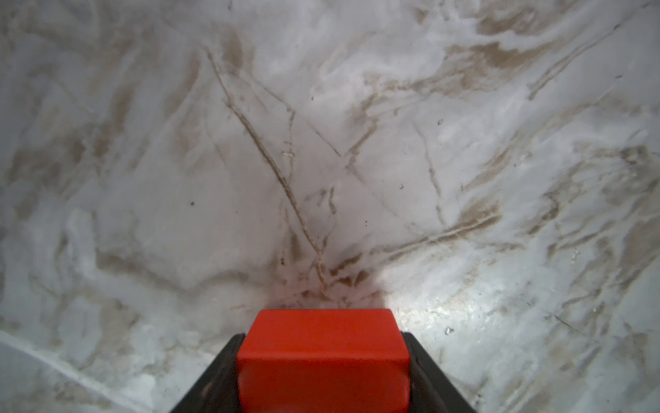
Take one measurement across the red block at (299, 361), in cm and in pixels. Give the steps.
True span ≈ 5.9 cm
Edge pixels: (237, 361), (409, 361)
Span in the image = 409 − 237 = 172 px
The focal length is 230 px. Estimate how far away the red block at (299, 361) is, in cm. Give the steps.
Distance = focal length × true span ÷ span in the image = 230 × 5.9 ÷ 172 = 7.9 cm
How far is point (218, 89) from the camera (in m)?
0.10
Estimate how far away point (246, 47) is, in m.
0.09
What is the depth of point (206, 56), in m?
0.09
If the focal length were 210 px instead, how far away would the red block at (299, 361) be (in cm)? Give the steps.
Distance = focal length × true span ÷ span in the image = 210 × 5.9 ÷ 172 = 7.2 cm
